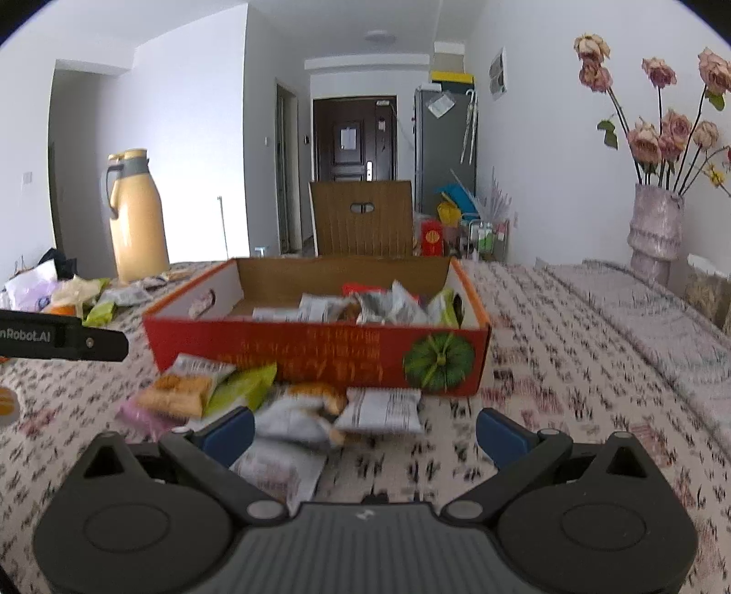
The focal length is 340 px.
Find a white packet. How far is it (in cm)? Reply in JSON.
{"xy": [389, 409], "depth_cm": 23.2}
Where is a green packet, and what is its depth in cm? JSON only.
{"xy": [250, 384], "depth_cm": 25.9}
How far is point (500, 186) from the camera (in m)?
2.046
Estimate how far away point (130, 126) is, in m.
2.275
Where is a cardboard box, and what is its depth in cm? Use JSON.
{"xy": [173, 328], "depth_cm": 28.2}
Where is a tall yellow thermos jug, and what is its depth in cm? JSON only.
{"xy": [135, 217], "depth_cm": 59.6}
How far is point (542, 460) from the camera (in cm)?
6.9
